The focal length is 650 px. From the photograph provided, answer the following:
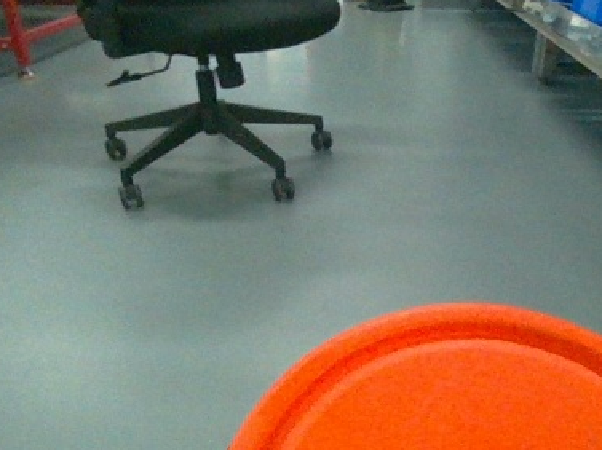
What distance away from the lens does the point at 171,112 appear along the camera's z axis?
186.0cm

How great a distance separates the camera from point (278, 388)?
0.069 m

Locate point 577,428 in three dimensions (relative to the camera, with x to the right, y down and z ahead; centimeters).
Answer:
(2.9, 2.1, 6.3)

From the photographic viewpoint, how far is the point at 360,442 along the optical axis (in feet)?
0.218

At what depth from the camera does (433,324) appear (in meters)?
0.068

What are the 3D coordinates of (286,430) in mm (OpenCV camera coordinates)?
(-2, 22, 67)

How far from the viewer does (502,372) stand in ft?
0.214

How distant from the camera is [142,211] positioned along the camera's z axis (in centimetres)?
160.3

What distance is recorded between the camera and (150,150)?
5.515 ft

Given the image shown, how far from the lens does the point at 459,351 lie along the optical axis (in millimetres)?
66

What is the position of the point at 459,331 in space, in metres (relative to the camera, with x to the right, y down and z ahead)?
(0.017, 0.011, 0.067)

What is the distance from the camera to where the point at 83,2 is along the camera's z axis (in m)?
1.651
